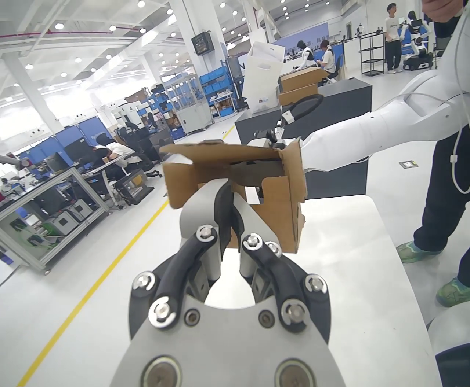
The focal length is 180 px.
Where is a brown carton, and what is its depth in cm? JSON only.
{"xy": [296, 80], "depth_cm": 94.4}
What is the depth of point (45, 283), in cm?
191.8
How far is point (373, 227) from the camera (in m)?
0.466
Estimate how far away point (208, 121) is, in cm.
609.2
